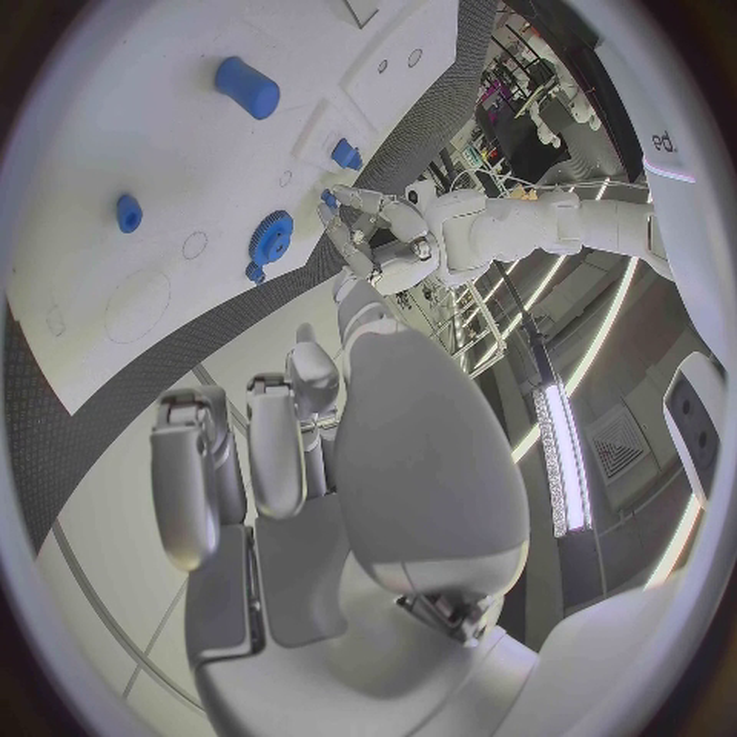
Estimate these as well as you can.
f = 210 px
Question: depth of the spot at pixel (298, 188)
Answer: About 19.6 cm

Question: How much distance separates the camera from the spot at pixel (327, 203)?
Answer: About 23.3 cm

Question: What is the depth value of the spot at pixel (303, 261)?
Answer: About 36.9 cm

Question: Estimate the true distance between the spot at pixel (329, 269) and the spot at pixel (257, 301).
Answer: About 30.0 cm

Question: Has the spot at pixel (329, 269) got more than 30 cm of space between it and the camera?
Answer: Yep

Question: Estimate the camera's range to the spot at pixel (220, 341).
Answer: About 29.8 cm

